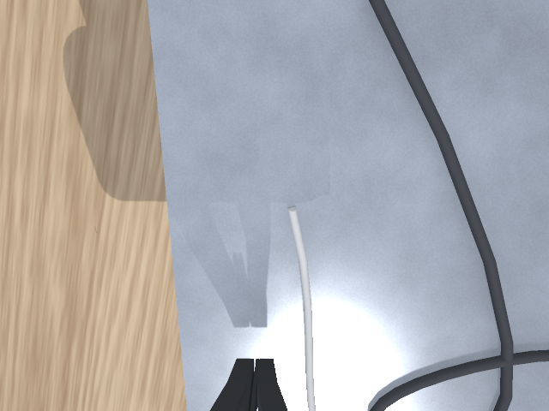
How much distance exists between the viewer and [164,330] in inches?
6.91

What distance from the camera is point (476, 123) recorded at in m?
0.157

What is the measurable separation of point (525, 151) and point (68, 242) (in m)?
0.221

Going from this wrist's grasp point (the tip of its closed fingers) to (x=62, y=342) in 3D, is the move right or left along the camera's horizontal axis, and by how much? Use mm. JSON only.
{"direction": "left", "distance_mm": 100}

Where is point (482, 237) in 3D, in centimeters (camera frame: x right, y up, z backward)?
(9.7, -1.5, -16.0)

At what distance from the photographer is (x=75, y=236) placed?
0.168m

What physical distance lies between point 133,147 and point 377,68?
117mm

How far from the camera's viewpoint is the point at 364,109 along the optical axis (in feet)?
0.515

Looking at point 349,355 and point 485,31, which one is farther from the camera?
point 349,355

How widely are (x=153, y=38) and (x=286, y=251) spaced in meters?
0.114

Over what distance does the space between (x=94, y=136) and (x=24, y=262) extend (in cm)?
7.3

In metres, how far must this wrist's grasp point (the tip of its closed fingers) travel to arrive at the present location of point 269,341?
0.020

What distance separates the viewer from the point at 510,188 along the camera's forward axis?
0.531 feet

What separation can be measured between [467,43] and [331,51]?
6.0 centimetres

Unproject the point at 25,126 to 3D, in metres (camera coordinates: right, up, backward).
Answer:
(-0.115, 0.037, -0.160)

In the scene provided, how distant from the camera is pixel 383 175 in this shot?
6.36 inches

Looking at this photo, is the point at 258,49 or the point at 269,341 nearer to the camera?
the point at 258,49

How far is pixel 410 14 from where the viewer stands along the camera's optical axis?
15.0 cm

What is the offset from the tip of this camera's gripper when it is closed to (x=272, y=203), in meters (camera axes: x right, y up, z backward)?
(0.008, 0.076, -0.007)

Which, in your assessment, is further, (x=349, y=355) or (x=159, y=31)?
(x=349, y=355)

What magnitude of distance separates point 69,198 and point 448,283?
0.189 metres

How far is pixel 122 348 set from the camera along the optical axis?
0.582 ft

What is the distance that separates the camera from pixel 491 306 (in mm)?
171

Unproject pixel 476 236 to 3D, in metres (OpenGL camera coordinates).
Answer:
(0.095, -0.015, -0.162)
